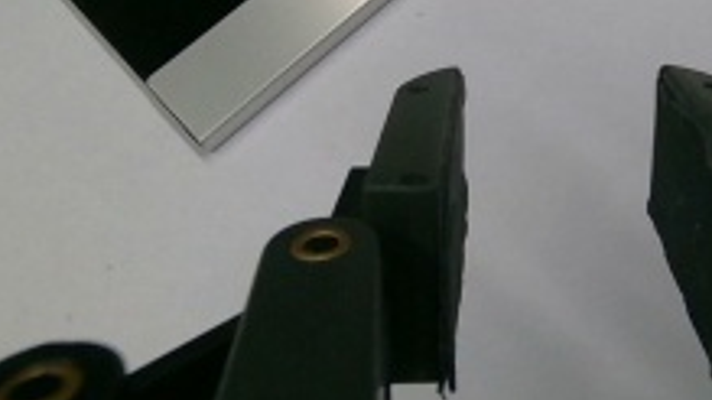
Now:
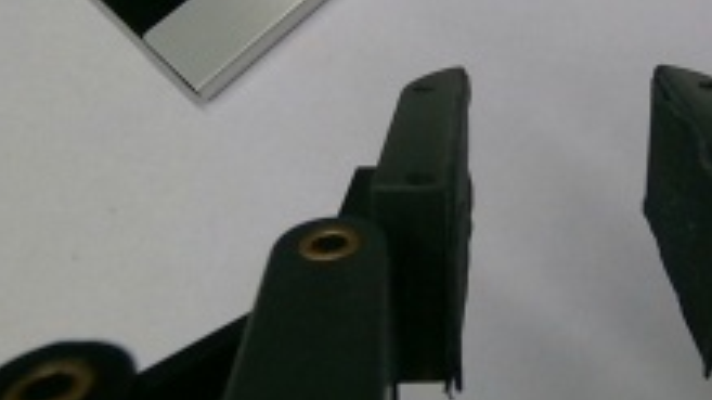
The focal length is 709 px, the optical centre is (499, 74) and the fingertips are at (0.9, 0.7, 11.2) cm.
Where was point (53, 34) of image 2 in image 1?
[56, 73]
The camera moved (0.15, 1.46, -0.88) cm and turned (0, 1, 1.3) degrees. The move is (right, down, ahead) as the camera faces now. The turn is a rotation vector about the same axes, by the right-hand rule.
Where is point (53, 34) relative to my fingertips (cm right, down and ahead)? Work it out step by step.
Match in image 1: (56, 73)
Lens distortion: small
With the camera's turn undone = (56, 73) rotated by (0, -1, -1.3) degrees = (39, 83)
Disparity in y = 83 - 34 = 49 px
Pixels from centre = 83 - 74 = 9 px
Depth = (focal length * move down - pixels from centre * move ahead) / disparity = (709 * 1.46 - 9 * (-0.88)) / 49 = (1035.14 - (-7.92)) / 49 = 1043.06 / 49 = 21.3 cm
Right of the camera = (x - centre x) * depth / focal length = (53 - 499) * 21.3 / 709 = -13.4 cm
Down from the camera = (y - centre y) * depth / focal length = (34 - 74) * 21.3 / 709 = -1.2 cm
Offset = (right, down, depth) - fingertips = (-13.4, -1.2, 21.3) - (0.9, 0.7, 11.2) = (-14.3, -1.9, 10.1) cm
If I closed now, would that point be between the fingertips? no
